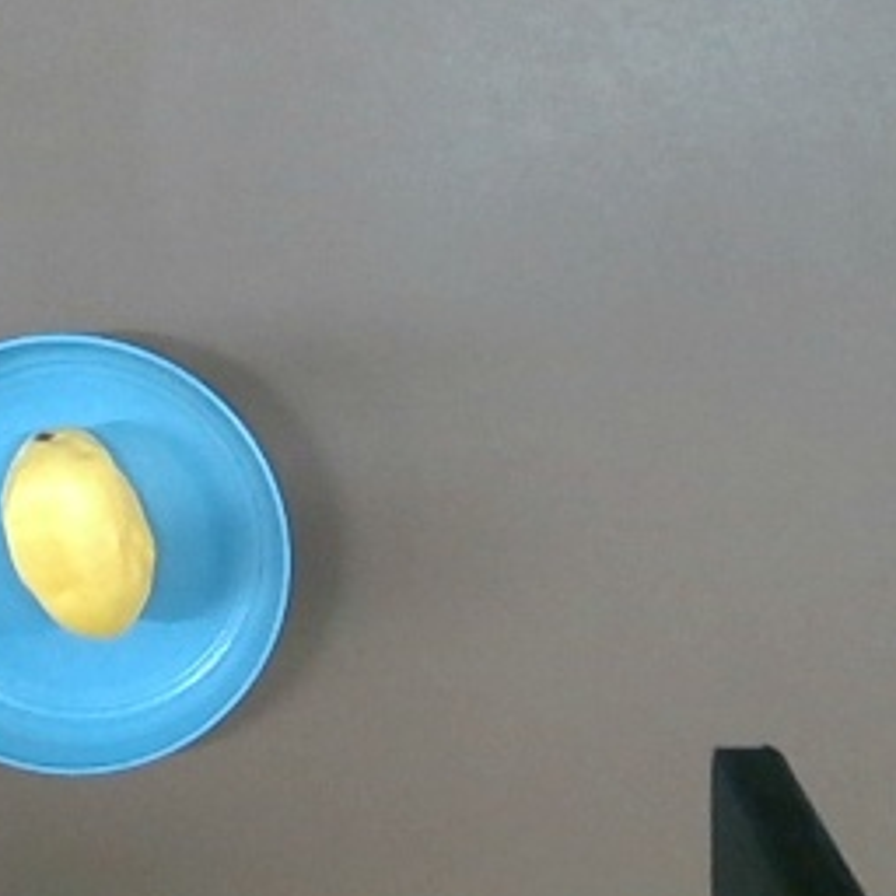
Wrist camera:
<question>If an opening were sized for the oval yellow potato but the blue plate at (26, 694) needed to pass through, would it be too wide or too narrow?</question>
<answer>too narrow</answer>
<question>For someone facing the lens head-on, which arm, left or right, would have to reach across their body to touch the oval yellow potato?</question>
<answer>left</answer>
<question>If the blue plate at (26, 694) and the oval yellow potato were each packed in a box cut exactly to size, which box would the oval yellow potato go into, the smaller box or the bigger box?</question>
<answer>the smaller box</answer>
